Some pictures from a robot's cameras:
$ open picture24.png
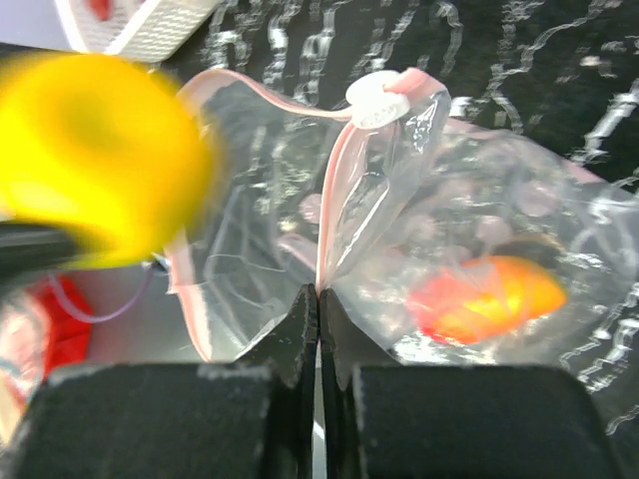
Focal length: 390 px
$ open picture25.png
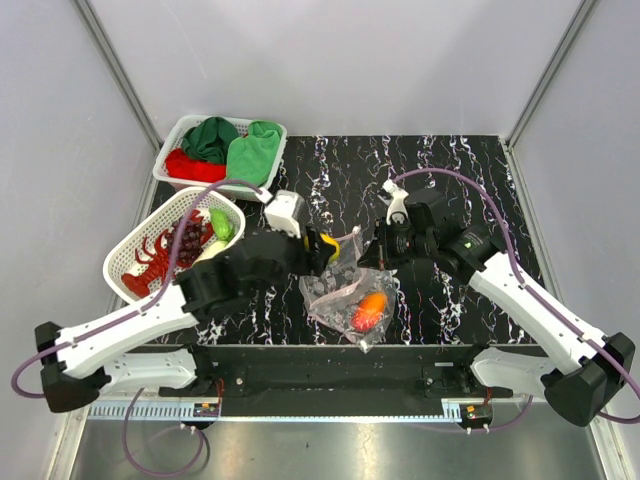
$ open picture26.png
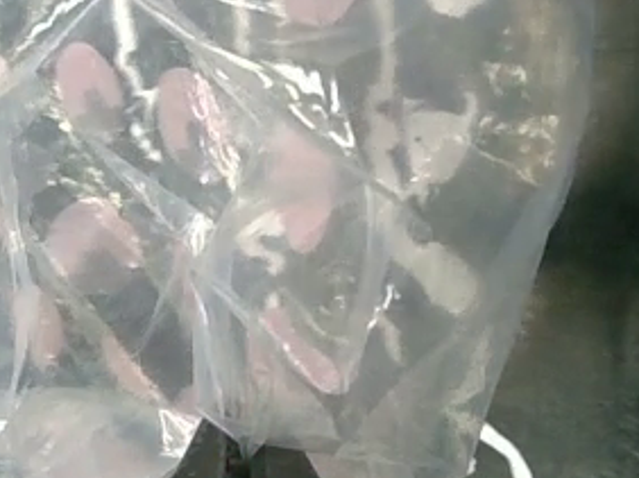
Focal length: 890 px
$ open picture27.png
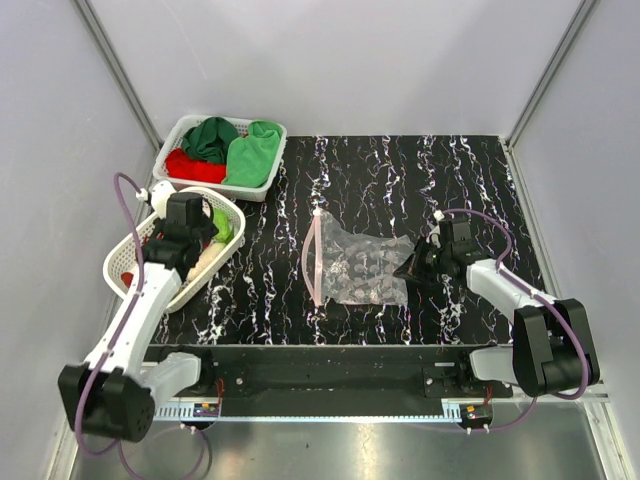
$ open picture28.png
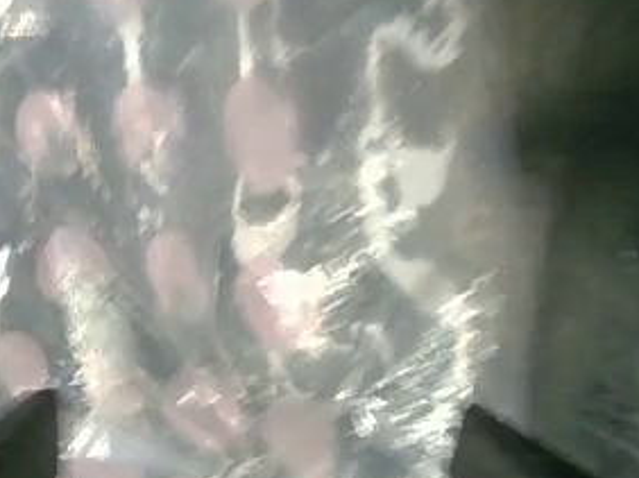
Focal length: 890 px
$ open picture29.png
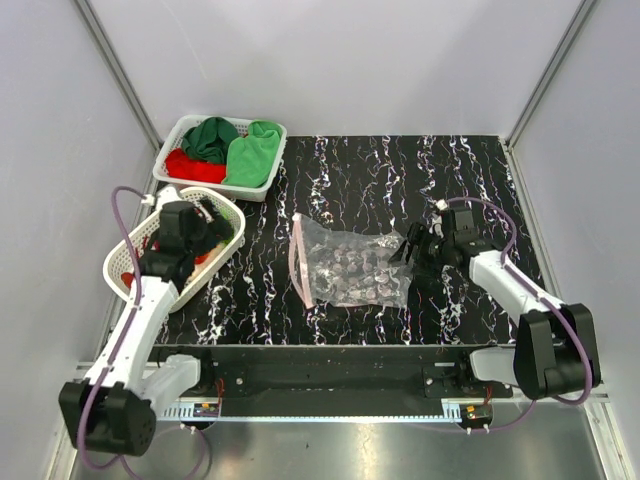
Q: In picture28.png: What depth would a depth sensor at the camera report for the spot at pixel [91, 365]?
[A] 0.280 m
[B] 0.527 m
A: [A]
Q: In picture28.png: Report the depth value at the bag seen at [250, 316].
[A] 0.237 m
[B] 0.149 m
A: [A]
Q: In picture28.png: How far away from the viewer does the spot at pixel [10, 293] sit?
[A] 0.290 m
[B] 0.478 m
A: [A]
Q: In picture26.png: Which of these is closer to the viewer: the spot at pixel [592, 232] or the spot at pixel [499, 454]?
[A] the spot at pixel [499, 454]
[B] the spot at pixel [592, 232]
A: [B]
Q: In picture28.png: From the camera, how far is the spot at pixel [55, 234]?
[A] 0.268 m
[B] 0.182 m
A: [A]
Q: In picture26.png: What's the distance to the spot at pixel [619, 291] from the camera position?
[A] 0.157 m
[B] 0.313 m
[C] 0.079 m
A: [A]
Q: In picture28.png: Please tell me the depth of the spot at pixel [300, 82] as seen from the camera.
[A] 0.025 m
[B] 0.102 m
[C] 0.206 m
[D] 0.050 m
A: [C]
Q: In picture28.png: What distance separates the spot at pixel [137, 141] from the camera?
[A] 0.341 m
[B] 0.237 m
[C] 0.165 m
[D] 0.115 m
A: [B]
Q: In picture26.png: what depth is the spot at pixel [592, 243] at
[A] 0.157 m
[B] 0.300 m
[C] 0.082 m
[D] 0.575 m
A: [A]
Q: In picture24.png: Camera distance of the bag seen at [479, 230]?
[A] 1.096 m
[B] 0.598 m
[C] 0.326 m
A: [C]
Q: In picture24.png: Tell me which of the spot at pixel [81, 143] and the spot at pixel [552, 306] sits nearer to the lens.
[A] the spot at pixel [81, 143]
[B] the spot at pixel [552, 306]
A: [A]
